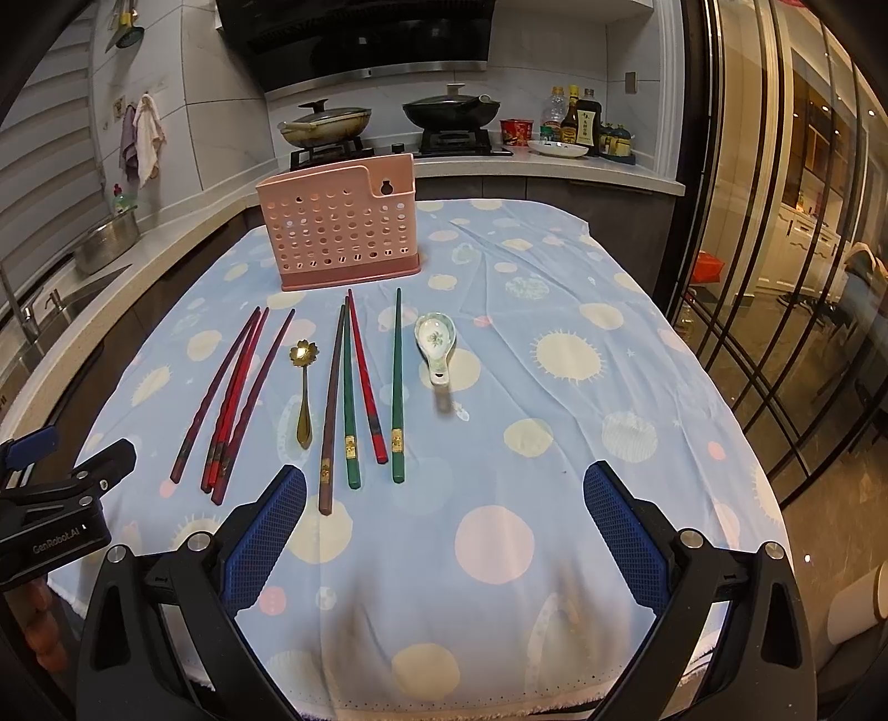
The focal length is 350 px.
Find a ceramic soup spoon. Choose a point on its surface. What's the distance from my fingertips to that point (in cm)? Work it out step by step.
Where the fingertips would meet: pixel (449, 467), depth ≈ 12.9 cm
Ceramic soup spoon: pixel (437, 344), depth ≈ 30.9 cm
Ahead = object depth - fingertip depth = 30.9 - 12.9 = 18.0 cm
Right of the fingertips ≈ -0.9 cm
Down from the fingertips ≈ -6.2 cm
Straight-line distance = sqrt(ahead^2 + right^2 + down^2) = sqrt(18.0^2 + (-0.9)^2 + (-6.2)^2) = 19.1 cm
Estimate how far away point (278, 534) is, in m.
0.09
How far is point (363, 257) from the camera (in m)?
0.39
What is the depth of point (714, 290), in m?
1.15
